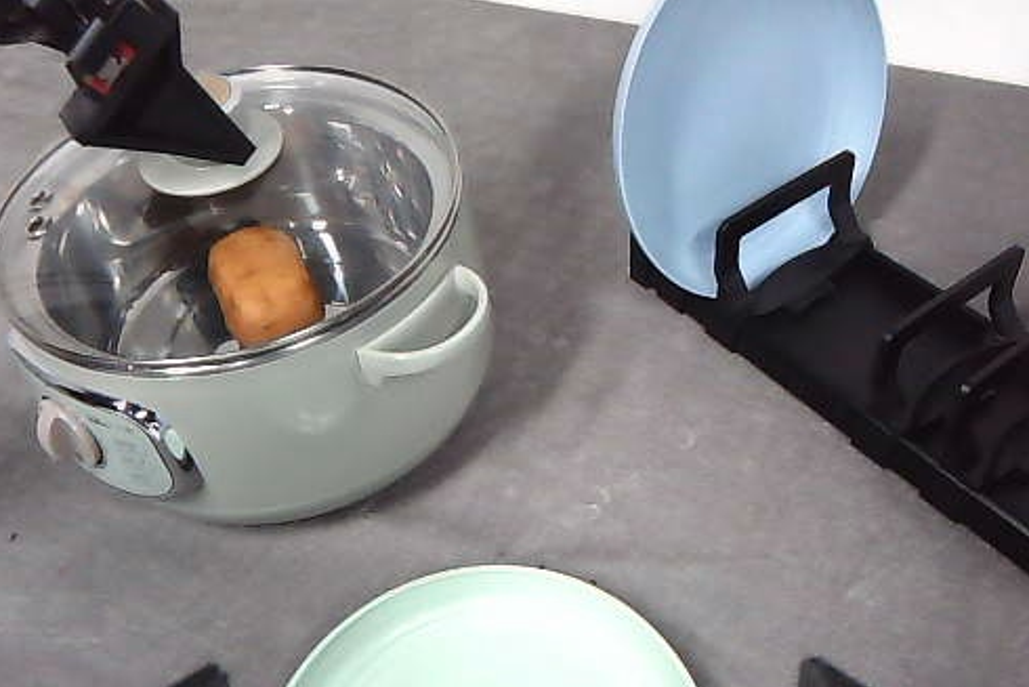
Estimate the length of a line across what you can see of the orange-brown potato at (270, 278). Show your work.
True size ≈ 4.8 cm
Edge pixels: (219, 299), (302, 266)
Size in the image = √((302 − 219)² + (299 − 266)²) = 89 px
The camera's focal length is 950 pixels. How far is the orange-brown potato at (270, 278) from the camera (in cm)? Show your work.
Distance from the camera = focal length × true size ÷ size in the image = 950 × 4.8 ÷ 89 = 51.2 cm
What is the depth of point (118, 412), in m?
0.44
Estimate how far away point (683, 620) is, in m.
0.47
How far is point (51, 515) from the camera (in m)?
0.55
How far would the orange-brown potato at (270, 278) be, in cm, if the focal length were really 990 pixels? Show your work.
Distance from the camera = focal length × true size ÷ size in the image = 990 × 4.8 ÷ 89 = 53.4 cm
